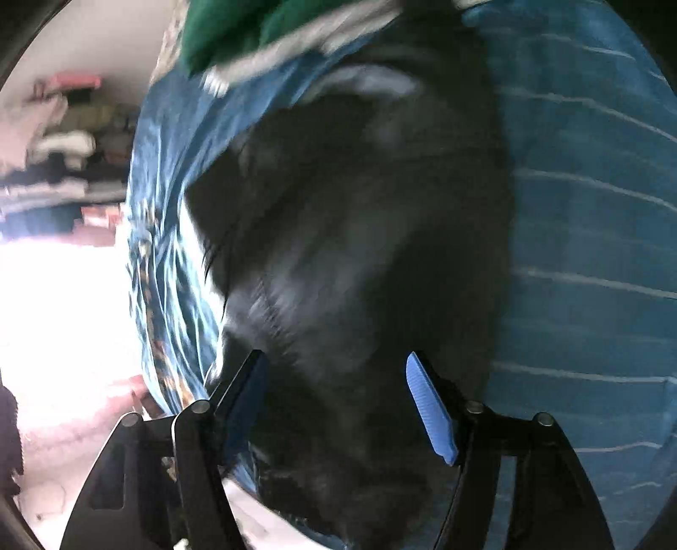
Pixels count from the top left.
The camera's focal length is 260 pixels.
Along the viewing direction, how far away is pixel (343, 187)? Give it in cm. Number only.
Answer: 14.8
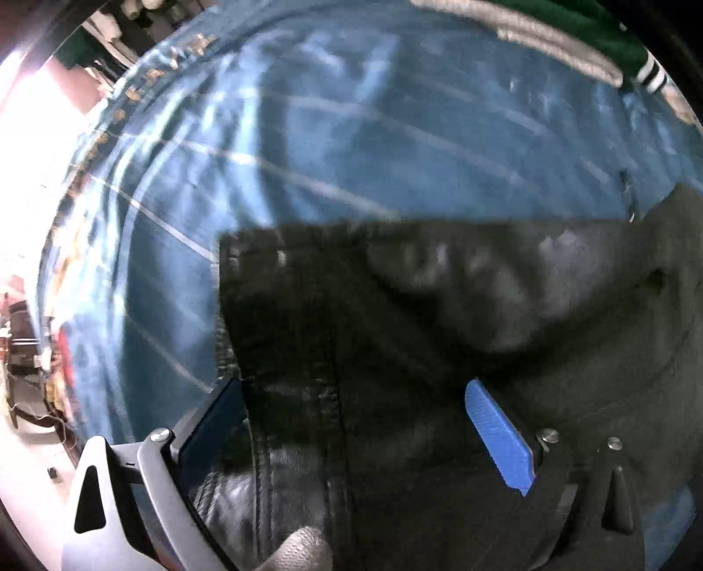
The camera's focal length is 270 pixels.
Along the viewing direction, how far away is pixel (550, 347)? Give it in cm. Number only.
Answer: 11.5
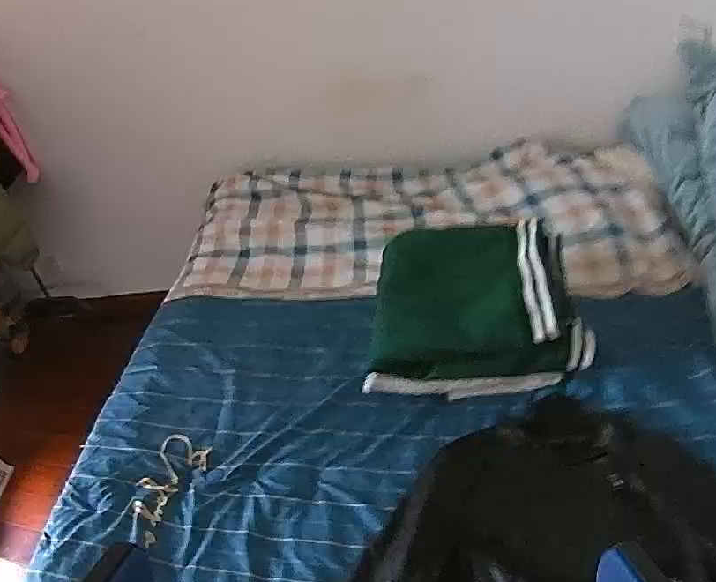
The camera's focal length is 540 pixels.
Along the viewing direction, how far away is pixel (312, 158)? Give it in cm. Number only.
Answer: 153.7
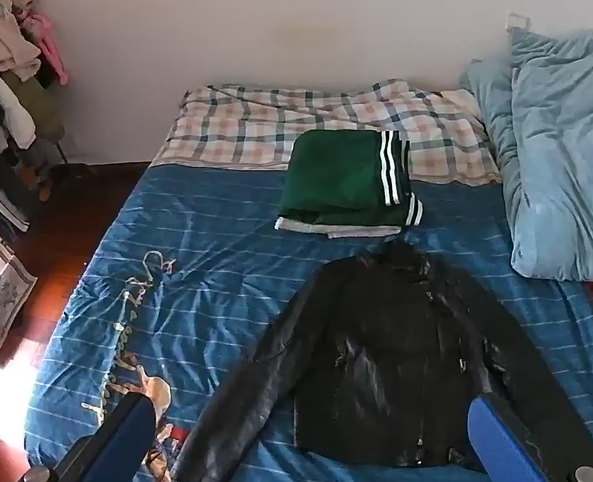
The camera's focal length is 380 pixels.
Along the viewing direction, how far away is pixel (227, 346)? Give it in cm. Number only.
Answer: 80.3
